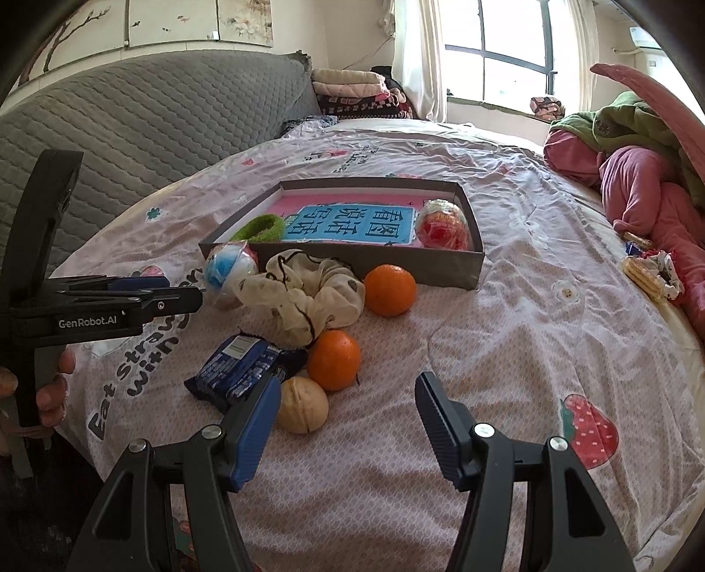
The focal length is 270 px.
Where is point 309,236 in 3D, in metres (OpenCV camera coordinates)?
(-0.048, -0.086, 0.315)

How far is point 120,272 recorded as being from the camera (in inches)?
11.24

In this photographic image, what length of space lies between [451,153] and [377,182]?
1.207 ft

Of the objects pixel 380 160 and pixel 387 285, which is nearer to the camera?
pixel 387 285

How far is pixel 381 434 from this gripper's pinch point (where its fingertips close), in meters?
0.04

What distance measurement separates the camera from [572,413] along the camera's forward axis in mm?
130

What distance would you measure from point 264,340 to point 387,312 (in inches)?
3.59

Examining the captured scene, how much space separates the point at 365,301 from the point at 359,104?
196.0 centimetres

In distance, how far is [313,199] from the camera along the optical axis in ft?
1.37

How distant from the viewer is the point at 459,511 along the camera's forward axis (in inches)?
4.03

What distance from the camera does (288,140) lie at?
80.6cm

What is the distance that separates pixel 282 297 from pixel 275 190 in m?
0.36

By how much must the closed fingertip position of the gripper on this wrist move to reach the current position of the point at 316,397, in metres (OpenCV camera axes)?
(-0.020, 0.014, 0.017)

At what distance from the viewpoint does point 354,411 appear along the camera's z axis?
6.16 inches

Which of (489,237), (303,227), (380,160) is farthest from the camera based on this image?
(380,160)

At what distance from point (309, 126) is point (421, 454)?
118.9 cm

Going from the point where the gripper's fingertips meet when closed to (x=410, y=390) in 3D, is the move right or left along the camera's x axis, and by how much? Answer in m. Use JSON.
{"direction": "right", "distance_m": 0.037}

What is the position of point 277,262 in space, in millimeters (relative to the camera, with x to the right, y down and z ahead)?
(-49, -31, 178)

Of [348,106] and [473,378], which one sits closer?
[473,378]

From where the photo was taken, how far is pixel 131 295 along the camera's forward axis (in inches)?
4.44

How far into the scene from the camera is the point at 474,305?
21.0 cm

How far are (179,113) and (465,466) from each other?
3.685 ft

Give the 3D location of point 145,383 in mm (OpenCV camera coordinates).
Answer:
(-172, 63, 174)

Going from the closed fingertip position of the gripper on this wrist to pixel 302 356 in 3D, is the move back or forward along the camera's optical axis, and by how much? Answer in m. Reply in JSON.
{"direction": "forward", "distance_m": 0.056}

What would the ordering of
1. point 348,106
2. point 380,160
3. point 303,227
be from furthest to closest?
point 348,106 → point 380,160 → point 303,227

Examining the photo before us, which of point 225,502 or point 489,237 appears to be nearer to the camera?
point 225,502

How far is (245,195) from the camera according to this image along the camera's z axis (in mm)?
441
